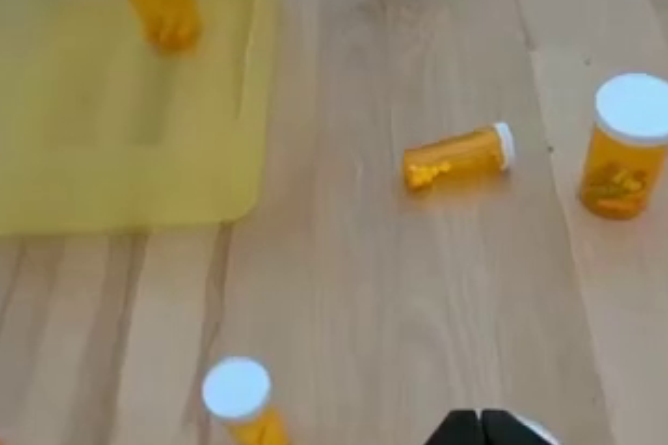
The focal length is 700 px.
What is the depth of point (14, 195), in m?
0.366
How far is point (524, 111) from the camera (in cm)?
43.4
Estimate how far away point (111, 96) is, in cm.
45.4
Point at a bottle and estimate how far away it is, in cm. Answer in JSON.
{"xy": [643, 106], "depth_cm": 34.0}
